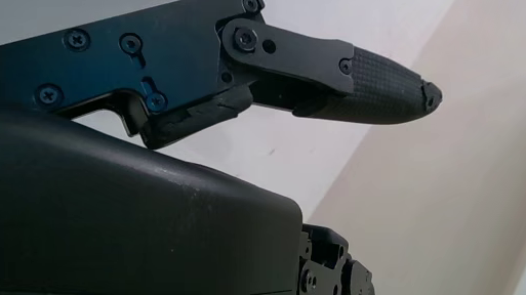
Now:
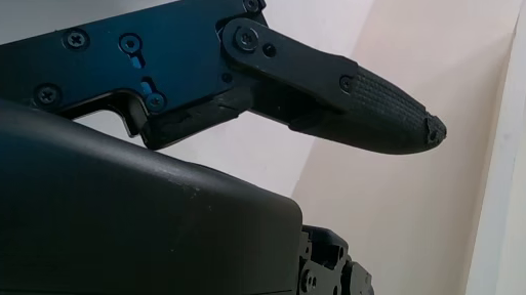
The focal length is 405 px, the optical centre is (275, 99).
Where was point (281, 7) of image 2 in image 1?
out of view
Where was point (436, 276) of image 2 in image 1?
[471, 293]
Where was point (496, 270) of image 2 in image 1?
out of view
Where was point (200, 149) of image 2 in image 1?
[250, 120]
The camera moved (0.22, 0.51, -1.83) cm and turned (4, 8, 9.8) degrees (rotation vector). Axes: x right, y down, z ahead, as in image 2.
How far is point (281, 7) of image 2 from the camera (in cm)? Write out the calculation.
Match in image 1: out of view, so can't triangulate
Estimated depth ≈ 40.8 cm
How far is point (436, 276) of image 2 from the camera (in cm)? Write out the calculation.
Match in image 1: (471, 293)
Lens distortion: small
With the camera's turn undone = (471, 293) rotated by (-4, -8, -9.8) degrees = (441, 285)
Parallax in y = 285 - 276 = 9 px, too small to triangulate
Estimated depth ≈ 62.7 cm
